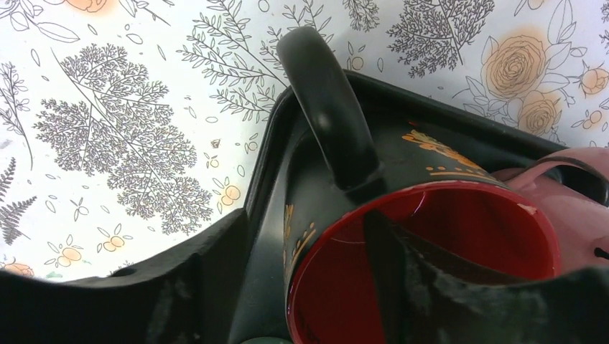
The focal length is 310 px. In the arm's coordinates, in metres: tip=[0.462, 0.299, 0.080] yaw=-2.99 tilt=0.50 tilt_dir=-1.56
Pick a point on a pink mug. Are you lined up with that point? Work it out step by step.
Pink mug: pixel (578, 215)
Spot straight below the gripper: (298, 166)
Error right in the picture ≈ 0.139 m
Error up in the picture ≈ -0.006 m
Picture right, in the arm's axes = (cos(yaw), sin(yaw)) = (cos(-2.99), sin(-2.99)) = (-0.989, -0.151)
Picture up, in the arm's axes = (-sin(yaw), cos(yaw)) = (0.151, -0.989)
Move = error right · picture right + error up · picture up = 0.139 · (-0.989, -0.151) + (-0.006) · (0.151, -0.989) = (-0.138, -0.015) m
Goal = tip + move = (0.462, 0.299) + (-0.138, -0.015) = (0.324, 0.284) m
Distance to move = √((-0.138)² + (-0.015)²) = 0.139 m
Lined up (within 0.02 m)? 0.139 ≥ 0.02, so no
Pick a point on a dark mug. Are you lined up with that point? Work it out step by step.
Dark mug: pixel (379, 168)
Spot straight below the gripper: (298, 166)
Error right in the picture ≈ 0.023 m
Error up in the picture ≈ 0.035 m
Picture right, in the arm's axes = (cos(yaw), sin(yaw)) = (cos(-2.99), sin(-2.99)) = (-0.989, -0.151)
Picture up, in the arm's axes = (-sin(yaw), cos(yaw)) = (0.151, -0.989)
Move = error right · picture right + error up · picture up = 0.023 · (-0.989, -0.151) + 0.035 · (0.151, -0.989) = (-0.017, -0.038) m
Goal = tip + move = (0.462, 0.299) + (-0.017, -0.038) = (0.445, 0.261) m
Distance to move = √((-0.017)² + (-0.038)²) = 0.042 m
Lined up (within 0.02 m)? 0.042 ≥ 0.02, so no
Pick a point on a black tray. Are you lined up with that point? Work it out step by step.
Black tray: pixel (500, 147)
Spot straight below the gripper: (298, 166)
Error right in the picture ≈ 0.139 m
Error up in the picture ≈ 0.011 m
Picture right, in the arm's axes = (cos(yaw), sin(yaw)) = (cos(-2.99), sin(-2.99)) = (-0.989, -0.151)
Picture up, in the arm's axes = (-sin(yaw), cos(yaw)) = (0.151, -0.989)
Move = error right · picture right + error up · picture up = 0.139 · (-0.989, -0.151) + 0.011 · (0.151, -0.989) = (-0.136, -0.032) m
Goal = tip + move = (0.462, 0.299) + (-0.136, -0.032) = (0.326, 0.267) m
Distance to move = √((-0.136)² + (-0.032)²) = 0.140 m
Lined up (within 0.02 m)? 0.140 ≥ 0.02, so no
